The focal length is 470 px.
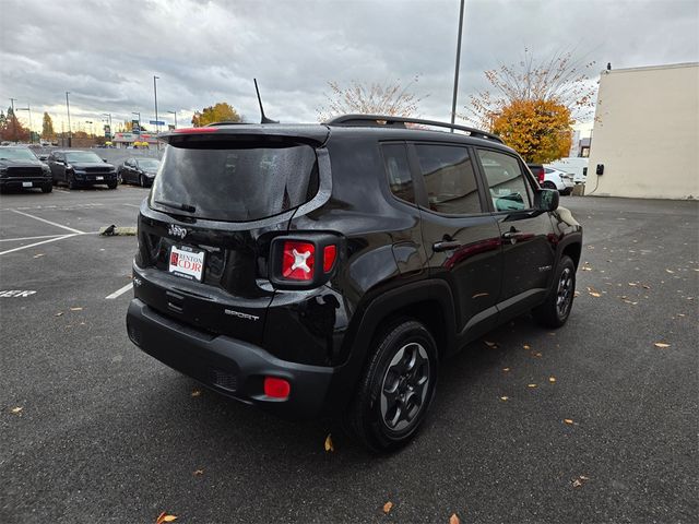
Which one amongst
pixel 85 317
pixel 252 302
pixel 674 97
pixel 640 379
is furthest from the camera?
pixel 674 97

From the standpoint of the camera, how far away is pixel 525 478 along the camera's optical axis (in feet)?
8.11

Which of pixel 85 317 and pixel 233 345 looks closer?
pixel 233 345

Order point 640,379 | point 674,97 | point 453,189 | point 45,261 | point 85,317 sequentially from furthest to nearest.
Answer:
1. point 674,97
2. point 45,261
3. point 85,317
4. point 640,379
5. point 453,189

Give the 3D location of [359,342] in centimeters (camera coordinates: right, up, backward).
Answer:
(5, -40, -233)

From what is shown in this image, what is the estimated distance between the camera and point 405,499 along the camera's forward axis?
7.61 feet

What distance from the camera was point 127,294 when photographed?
5.44 m

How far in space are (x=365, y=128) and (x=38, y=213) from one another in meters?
12.7

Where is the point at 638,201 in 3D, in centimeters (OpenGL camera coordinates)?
(1337, 281, -2156)

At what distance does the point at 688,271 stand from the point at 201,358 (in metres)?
8.07

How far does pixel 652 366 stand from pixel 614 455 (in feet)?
5.21

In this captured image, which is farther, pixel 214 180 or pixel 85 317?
pixel 85 317

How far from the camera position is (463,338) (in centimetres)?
312

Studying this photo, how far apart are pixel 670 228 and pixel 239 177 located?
1365 cm

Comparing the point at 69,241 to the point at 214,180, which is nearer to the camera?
the point at 214,180

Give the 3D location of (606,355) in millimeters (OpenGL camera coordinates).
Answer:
(2252, -818, -4078)

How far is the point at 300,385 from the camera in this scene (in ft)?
7.22

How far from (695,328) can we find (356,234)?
14.6ft

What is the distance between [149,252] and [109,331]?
1.95 meters

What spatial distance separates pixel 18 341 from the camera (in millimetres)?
4051

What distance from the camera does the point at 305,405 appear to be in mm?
2232

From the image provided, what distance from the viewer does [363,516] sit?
2.21 metres

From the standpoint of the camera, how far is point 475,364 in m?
3.87
